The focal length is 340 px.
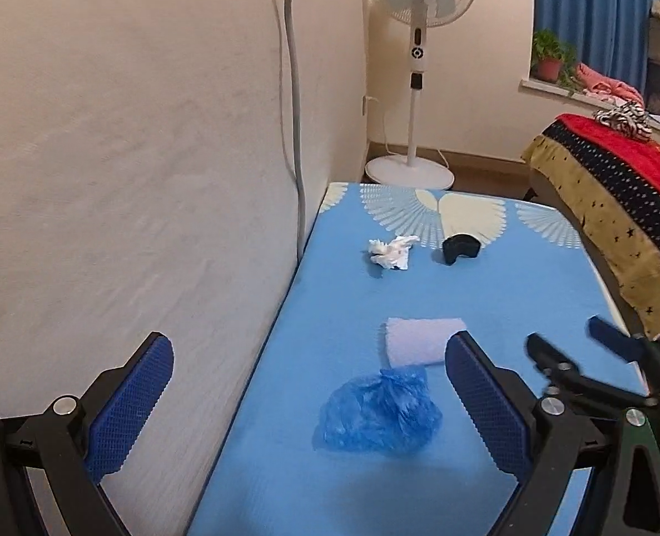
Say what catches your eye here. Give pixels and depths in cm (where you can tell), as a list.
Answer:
- crumpled white tissue [391,252]: 44.0 cm
- crumpled blue plastic bag [380,413]: 28.0 cm
- white folded foam-net wrapper [422,341]
- small black curved scrap [461,249]: 46.7 cm
- white pedestal fan [416,43]: 108.3 cm
- long desk [505,287]: 41.8 cm

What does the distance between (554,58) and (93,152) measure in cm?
204.1

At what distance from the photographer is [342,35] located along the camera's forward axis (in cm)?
60.4

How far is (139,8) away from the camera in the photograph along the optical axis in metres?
0.100

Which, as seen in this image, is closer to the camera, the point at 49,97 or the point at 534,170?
the point at 49,97

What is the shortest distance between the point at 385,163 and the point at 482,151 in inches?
21.52

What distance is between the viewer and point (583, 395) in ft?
0.433

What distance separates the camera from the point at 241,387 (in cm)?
30.1

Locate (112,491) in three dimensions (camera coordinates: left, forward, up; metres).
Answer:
(0.109, 0.122, -0.121)

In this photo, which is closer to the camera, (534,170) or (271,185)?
(271,185)

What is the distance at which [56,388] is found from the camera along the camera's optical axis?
0.096 metres

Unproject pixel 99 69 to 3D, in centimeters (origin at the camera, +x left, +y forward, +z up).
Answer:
(8.9, 9.3, 7.6)

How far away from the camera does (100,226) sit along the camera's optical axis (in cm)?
11.6

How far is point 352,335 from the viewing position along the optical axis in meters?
0.359

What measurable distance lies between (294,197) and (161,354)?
33.2cm

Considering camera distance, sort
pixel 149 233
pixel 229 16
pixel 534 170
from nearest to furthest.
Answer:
pixel 149 233 < pixel 229 16 < pixel 534 170

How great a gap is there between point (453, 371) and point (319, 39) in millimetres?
480

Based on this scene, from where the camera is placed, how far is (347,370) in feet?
1.066
